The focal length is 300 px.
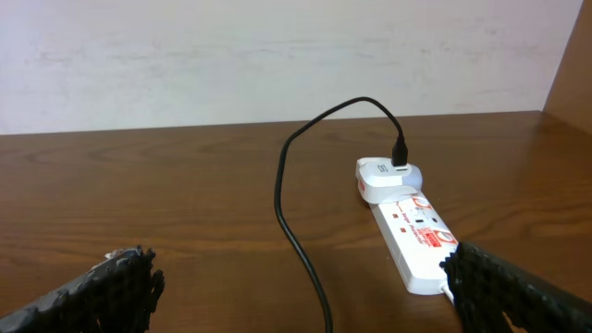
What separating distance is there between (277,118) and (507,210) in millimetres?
424

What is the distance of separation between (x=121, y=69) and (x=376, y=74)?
0.486 metres

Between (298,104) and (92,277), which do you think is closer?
(92,277)

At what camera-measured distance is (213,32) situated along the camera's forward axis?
21.10 inches

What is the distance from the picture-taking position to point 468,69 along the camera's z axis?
596mm

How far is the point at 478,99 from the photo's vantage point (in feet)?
2.064

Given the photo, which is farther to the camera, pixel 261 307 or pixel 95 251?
pixel 95 251

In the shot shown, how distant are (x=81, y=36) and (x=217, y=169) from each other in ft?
1.165

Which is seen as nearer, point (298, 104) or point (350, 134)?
point (350, 134)

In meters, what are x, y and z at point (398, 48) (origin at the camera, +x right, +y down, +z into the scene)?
(0.199, -0.221, 0.567)

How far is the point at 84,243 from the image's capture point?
1.128 ft

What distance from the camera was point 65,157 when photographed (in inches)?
20.75

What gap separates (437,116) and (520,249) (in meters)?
0.348

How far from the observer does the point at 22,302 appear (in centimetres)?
28.1

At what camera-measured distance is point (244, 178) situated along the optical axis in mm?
441

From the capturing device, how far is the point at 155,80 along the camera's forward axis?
0.572 meters

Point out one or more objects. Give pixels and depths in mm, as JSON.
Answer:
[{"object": "white adapter", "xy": [388, 176], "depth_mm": 340}]

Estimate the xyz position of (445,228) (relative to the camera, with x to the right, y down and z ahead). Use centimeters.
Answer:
(15.9, 6.6, 31.3)
